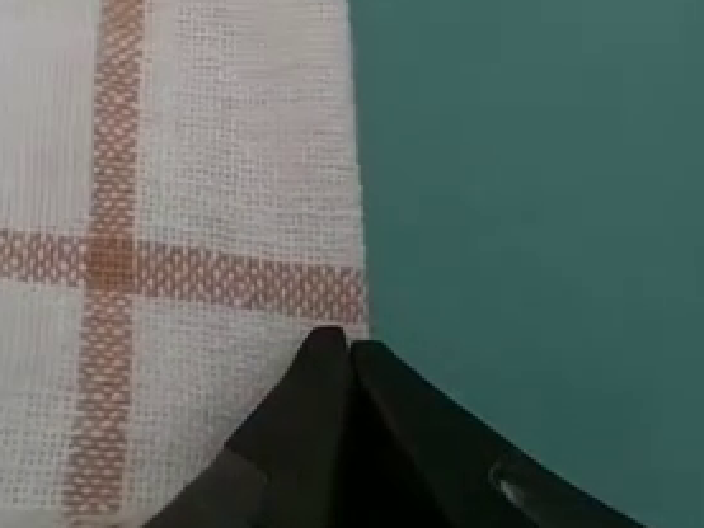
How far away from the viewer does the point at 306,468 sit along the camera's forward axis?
0.07 m

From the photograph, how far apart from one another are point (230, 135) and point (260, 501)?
0.07m

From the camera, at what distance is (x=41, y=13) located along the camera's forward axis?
0.12 m

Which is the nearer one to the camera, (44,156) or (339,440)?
(339,440)

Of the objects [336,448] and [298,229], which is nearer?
[336,448]

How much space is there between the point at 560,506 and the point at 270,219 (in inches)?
2.46

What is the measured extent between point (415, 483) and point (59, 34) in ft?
0.28

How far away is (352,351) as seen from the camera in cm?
10.4

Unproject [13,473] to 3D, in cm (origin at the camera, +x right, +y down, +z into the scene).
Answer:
(-4.3, 2.7, 10.2)

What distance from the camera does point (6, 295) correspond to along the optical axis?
0.11 metres

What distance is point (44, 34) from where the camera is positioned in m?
0.12

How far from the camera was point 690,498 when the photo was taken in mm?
125

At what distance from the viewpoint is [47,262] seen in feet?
0.36

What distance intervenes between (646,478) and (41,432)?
0.09 m

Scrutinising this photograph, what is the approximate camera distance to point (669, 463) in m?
0.12

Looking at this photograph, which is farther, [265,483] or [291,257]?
[291,257]

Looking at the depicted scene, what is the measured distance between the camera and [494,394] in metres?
0.12

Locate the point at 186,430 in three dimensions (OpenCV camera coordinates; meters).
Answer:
(-0.022, 0.022, 0.107)

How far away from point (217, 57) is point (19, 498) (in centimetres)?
6.8

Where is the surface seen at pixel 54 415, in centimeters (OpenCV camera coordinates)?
(-3.9, 2.0, 10.4)
